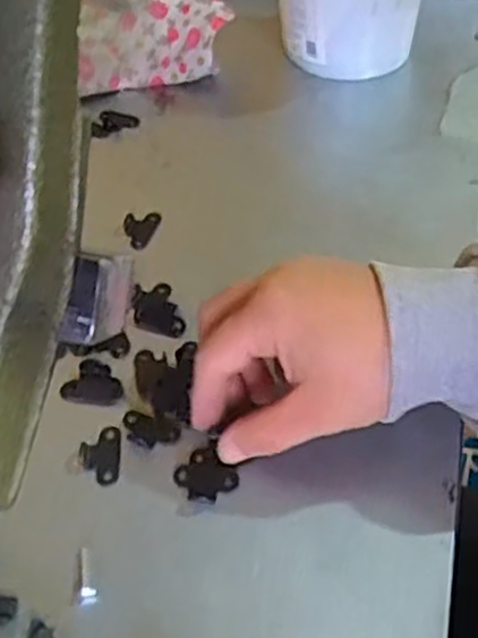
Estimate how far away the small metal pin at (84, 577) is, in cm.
31.2
